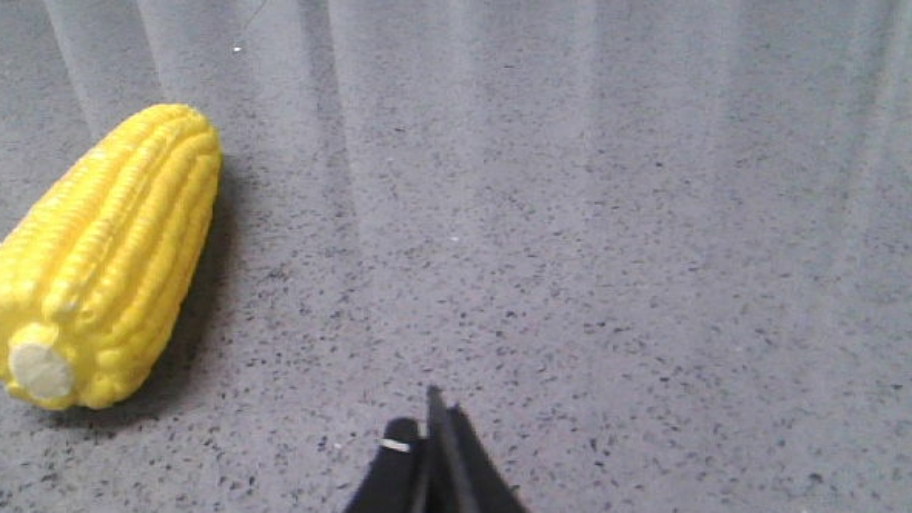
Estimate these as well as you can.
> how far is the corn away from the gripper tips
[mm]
119 mm.
